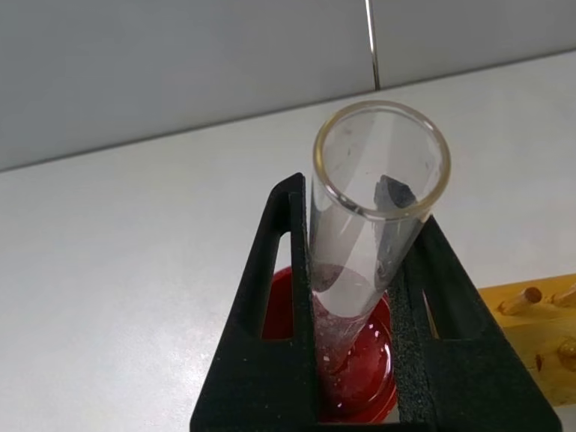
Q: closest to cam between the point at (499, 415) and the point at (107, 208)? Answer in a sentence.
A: Looking at the point at (499, 415) and the point at (107, 208), what sits nearer the lens is the point at (499, 415).
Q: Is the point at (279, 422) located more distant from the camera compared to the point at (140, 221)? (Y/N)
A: N
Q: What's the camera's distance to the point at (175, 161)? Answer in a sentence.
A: The distance from the camera to the point at (175, 161) comes out to 0.381 m.
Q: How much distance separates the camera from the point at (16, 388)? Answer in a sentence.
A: From the lens, the point at (16, 388) is about 0.350 m away.
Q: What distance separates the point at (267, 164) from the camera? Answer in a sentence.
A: The distance from the camera to the point at (267, 164) comes out to 0.361 m.
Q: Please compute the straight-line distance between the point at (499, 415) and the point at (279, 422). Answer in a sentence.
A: Taking depth into account, the point at (499, 415) and the point at (279, 422) are 0.031 m apart.
